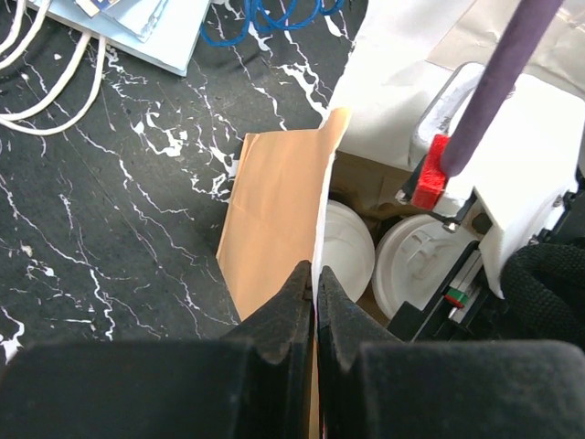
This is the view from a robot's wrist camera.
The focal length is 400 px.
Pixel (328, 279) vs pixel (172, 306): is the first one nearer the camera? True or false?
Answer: True.
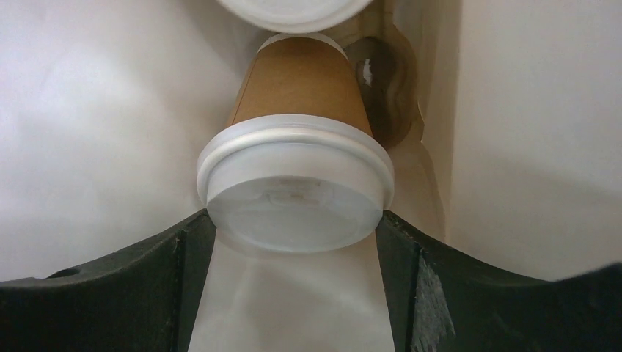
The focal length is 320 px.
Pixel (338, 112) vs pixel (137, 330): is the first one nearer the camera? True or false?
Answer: False.
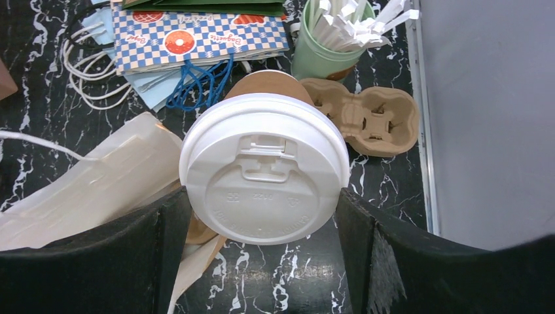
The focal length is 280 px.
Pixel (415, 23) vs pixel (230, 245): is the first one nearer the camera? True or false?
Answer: False.
